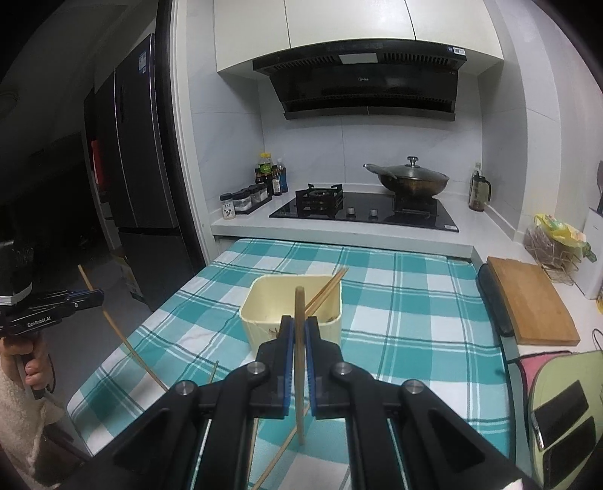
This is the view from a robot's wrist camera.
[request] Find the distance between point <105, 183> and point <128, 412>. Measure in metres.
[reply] Approximately 1.572 m.
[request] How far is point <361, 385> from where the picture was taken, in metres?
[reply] Approximately 0.065 m.
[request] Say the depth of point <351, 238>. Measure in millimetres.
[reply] Approximately 749 mm.
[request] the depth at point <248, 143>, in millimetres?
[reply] Approximately 1124 mm.
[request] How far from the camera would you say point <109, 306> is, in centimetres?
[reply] Approximately 178.9 cm.
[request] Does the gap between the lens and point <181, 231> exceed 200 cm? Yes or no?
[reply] No.
